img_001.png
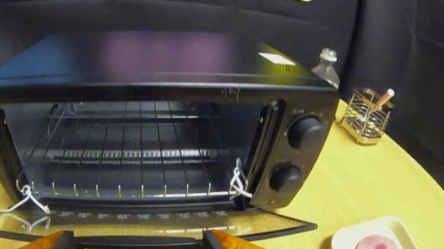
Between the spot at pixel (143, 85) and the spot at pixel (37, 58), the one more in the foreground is the spot at pixel (143, 85).
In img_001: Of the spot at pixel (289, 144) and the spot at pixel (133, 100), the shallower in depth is the spot at pixel (133, 100).
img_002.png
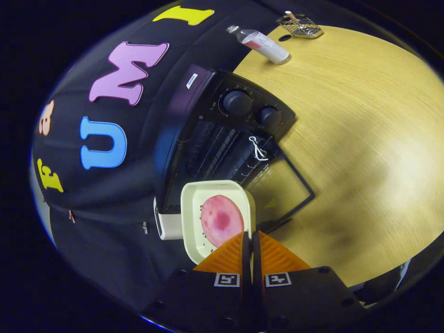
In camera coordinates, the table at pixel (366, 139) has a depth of 0.153 metres.
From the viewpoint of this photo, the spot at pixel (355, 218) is 0.156 metres away.
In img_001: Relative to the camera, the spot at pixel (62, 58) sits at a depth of 0.222 metres.
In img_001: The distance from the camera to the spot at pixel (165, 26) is 0.670 metres.
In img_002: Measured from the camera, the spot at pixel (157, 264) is 0.630 metres away.
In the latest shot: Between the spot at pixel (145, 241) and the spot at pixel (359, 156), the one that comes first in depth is the spot at pixel (359, 156).
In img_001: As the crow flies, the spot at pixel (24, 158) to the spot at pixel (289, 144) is 0.271 metres.
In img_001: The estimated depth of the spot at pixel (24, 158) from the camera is 0.227 metres.
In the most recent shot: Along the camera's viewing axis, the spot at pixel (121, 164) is 0.702 metres out.
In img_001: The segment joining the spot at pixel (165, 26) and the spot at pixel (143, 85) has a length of 0.554 metres.
